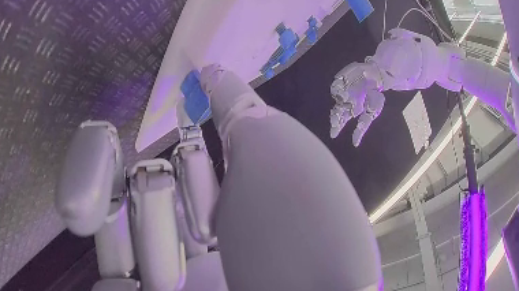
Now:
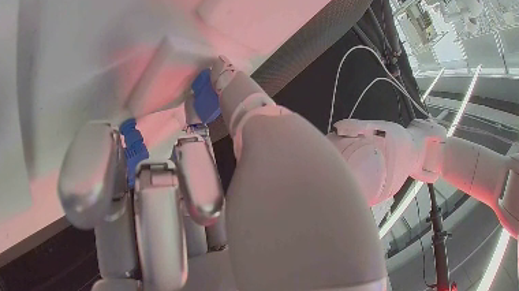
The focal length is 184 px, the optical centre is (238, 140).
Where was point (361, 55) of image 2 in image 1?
out of view
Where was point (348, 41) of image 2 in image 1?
out of view
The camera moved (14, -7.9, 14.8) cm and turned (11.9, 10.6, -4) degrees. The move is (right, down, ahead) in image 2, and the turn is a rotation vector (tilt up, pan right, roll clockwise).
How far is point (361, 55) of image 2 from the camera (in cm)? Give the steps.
Match in image 1: out of view, so can't triangulate
Estimated depth ≈ 55.3 cm
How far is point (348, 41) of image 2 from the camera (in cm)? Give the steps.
Match in image 1: out of view, so can't triangulate
Estimated depth ≈ 55.3 cm
